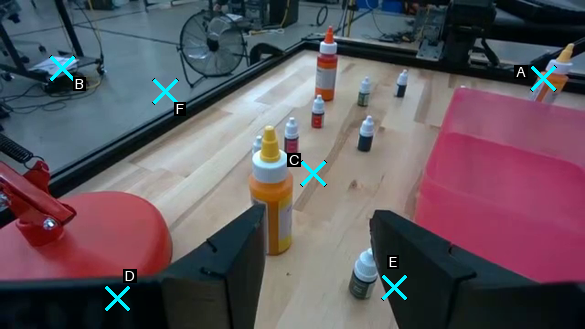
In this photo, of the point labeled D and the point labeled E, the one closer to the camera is the point labeled D.
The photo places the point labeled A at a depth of 0.45 m.
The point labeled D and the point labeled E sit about 0.07 m from each other.
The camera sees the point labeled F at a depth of 1.95 m.
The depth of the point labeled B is 1.89 m.
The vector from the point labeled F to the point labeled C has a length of 1.87 m.
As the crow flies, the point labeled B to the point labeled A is 2.42 m.
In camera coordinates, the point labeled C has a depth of 0.37 m.
